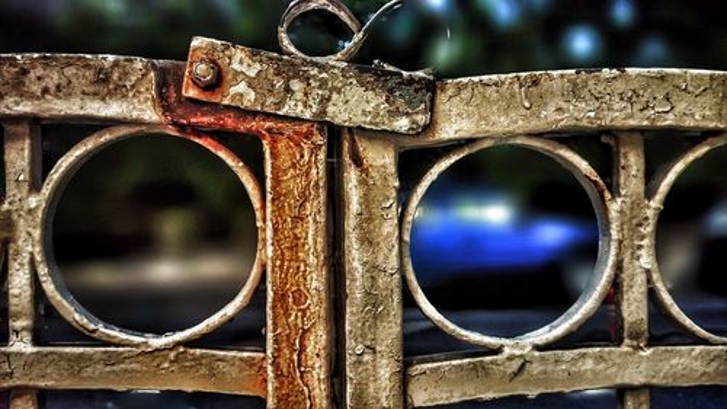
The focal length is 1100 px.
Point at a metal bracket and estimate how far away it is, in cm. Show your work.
Position in the image: (307, 88)
Endpoints: (185, 70), (429, 108)
Span in pixels = √((429 - 185)² + (108 - 70)²) = 247 px
Actual span ≈ 12.0 cm
Depth = focal length · actual span / span in pixels = 1100 · 12.0 / 247 = 53.4 cm
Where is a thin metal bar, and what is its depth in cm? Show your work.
Position in the image: (631, 251)
Endpoints: (628, 131), (634, 408)
Span in pixels = √((634 - 628)² + (408 - 131)²) = 277 px
Actual span ≈ 14.3 cm
Depth = focal length · actual span / span in pixels = 1100 · 14.3 / 277 = 56.8 cm
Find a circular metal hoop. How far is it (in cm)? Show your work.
Position in the image: (57, 280)
Endpoints: (34, 236), (263, 248)
Span in pixels = √((263 - 34)² + (248 - 236)²) = 229 px
Actual span ≈ 11.5 cm
Depth = focal length · actual span / span in pixels = 1100 · 11.5 / 229 = 55.2 cm
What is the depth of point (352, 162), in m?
0.547
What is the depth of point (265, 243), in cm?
55.3
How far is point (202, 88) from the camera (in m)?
0.529
